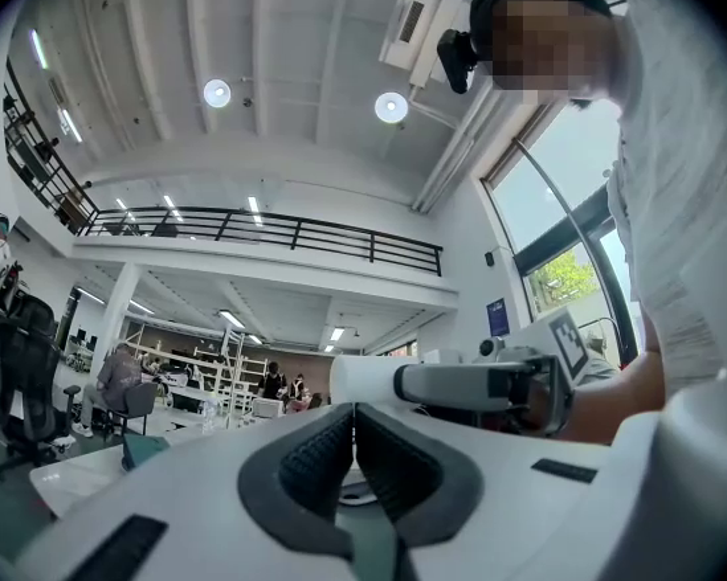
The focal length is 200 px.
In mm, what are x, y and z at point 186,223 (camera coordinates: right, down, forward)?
(-3307, -1348, 2915)

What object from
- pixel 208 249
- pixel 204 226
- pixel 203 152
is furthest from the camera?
pixel 203 152

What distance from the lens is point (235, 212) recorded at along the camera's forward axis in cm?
296.7

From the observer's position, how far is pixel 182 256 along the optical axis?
228.9 cm

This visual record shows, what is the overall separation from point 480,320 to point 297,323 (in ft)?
13.774

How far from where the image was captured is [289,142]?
4.025 m

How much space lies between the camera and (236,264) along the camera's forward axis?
8.080 ft

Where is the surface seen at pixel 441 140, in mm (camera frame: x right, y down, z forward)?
(1708, -3269, 3708)

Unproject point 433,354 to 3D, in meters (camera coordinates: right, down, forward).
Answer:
(1.053, 0.935, 2.805)

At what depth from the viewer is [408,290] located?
296.0 centimetres

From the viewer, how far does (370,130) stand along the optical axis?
3755 millimetres

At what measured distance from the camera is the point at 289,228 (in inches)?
123.23

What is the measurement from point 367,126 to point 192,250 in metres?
4.111

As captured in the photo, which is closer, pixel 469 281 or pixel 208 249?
pixel 208 249

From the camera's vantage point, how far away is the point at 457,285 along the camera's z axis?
3160mm

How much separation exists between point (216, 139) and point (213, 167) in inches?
45.67

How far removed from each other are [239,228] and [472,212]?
3.844 metres

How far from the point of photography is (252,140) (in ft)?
12.556

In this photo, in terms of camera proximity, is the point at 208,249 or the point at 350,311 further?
the point at 350,311

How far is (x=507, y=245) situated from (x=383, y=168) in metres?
3.224

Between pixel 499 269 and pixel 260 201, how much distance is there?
21.310 feet

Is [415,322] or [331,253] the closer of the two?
[331,253]

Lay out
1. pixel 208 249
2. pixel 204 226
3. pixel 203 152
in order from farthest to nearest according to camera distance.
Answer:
1. pixel 203 152
2. pixel 204 226
3. pixel 208 249
